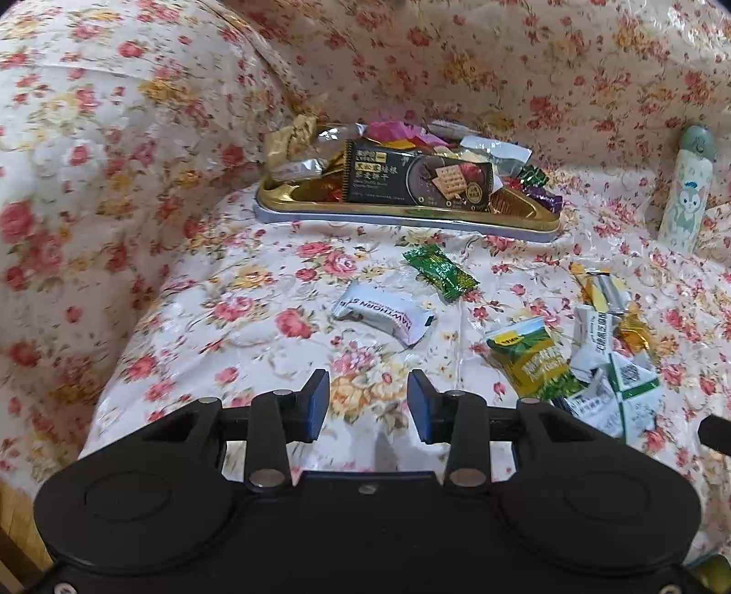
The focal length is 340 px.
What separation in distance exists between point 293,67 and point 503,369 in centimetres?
40.1

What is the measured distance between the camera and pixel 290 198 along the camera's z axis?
295mm

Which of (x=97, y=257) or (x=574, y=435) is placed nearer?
(x=574, y=435)

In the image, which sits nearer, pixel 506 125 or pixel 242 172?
pixel 242 172

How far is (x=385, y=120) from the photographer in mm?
414

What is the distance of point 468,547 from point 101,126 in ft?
0.946

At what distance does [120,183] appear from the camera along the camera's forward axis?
19.4 centimetres

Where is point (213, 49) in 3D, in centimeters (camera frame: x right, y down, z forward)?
(-15.7, -25.1, 24.9)

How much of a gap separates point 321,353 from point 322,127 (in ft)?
0.987

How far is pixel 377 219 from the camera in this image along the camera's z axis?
29.1 centimetres

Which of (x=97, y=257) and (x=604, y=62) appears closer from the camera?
(x=97, y=257)

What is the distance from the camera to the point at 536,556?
0.038 m

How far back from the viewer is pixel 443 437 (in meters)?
0.097

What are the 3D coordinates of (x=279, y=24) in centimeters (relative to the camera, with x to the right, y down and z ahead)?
(-11.0, -33.6, 30.7)

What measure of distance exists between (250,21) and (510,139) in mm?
373

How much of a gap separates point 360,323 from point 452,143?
0.866 ft

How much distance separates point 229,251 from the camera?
28.1 centimetres

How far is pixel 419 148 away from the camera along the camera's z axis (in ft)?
1.064

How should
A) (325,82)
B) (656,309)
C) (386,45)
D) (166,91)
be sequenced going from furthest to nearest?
(325,82), (386,45), (656,309), (166,91)

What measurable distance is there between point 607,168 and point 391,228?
37.3 centimetres

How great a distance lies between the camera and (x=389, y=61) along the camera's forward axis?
0.343 metres

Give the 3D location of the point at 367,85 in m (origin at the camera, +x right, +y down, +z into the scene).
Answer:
(-0.002, -0.274, 0.379)

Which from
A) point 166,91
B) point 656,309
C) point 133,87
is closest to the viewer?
point 133,87
